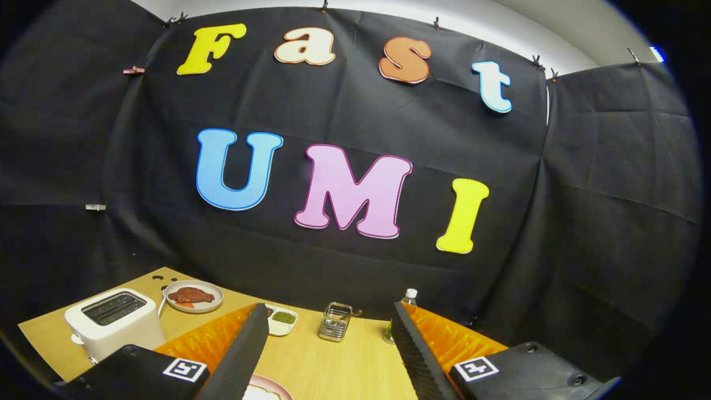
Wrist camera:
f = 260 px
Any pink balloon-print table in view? Nope.
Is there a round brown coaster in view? Nope.
I need the actual distance from pixel 352,122 to the wooden table seen at 336,376, not the on-screen one. approx 83.8 centimetres
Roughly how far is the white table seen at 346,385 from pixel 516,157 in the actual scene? I can't spot any white table.
